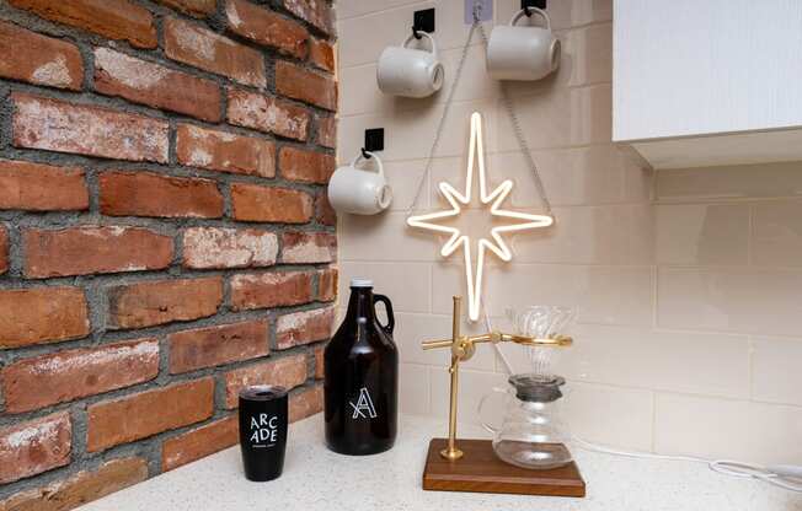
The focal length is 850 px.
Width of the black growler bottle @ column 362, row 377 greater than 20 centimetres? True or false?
false

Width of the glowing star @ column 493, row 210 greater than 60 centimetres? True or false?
false

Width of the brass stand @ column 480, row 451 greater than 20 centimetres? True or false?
true

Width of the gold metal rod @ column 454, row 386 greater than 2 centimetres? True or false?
false

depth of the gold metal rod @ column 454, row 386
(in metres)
approx. 1.348 metres

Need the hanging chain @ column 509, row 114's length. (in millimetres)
approx. 396 millimetres

